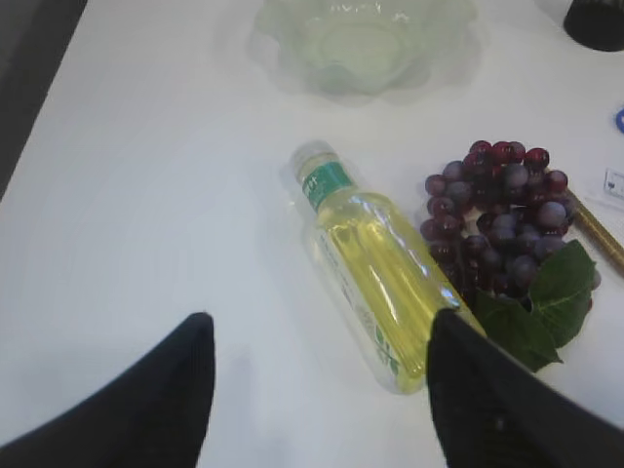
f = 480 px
The spot at (569, 297) and the spot at (51, 243): which of them is farther from the lens?
The spot at (51, 243).
